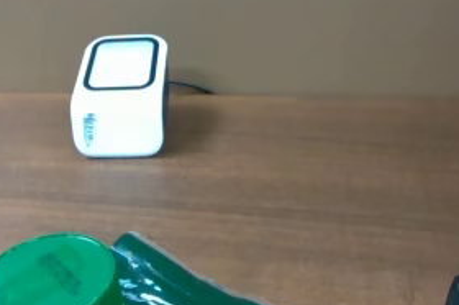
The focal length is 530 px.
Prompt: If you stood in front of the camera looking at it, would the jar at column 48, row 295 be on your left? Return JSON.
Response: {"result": "no"}

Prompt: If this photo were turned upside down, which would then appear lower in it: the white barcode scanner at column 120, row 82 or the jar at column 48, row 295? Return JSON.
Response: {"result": "the white barcode scanner"}

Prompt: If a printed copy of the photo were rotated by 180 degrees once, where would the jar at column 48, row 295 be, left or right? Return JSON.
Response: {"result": "right"}

